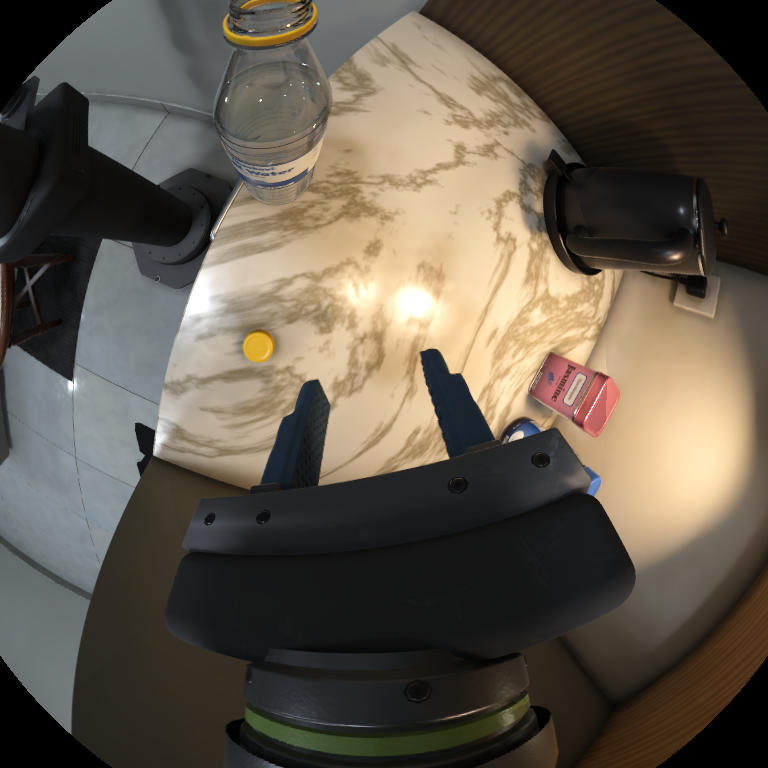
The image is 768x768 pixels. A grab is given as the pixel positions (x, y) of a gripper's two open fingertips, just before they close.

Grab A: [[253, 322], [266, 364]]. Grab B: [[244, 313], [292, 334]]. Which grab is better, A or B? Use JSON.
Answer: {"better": "A", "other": "slips"}

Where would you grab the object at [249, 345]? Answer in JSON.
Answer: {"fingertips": [[236, 333], [282, 354]]}

